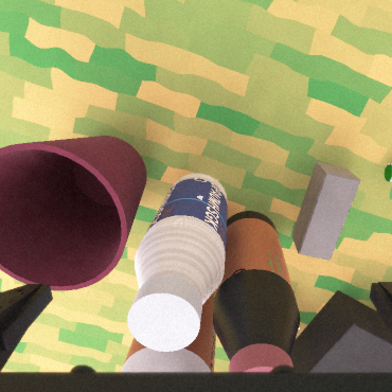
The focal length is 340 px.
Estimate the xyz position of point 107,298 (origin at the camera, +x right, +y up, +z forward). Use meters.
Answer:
(-0.080, -0.094, 0.317)

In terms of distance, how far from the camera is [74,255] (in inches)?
8.80

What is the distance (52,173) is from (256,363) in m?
0.188

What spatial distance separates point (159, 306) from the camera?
138 mm

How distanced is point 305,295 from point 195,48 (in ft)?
0.732

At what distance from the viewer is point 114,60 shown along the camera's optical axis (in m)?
0.248

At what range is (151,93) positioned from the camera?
253 mm

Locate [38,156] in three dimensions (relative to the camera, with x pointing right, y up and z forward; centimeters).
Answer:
(-9.4, 2.4, 21.8)

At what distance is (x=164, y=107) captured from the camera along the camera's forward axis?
0.255 meters

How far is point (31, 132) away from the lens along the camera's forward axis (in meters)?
0.272

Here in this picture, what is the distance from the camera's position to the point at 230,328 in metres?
0.166

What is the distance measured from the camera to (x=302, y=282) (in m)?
0.292

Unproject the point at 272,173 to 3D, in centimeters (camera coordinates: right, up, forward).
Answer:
(6.1, 1.8, 26.2)

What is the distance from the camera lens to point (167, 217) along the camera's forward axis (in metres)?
0.188
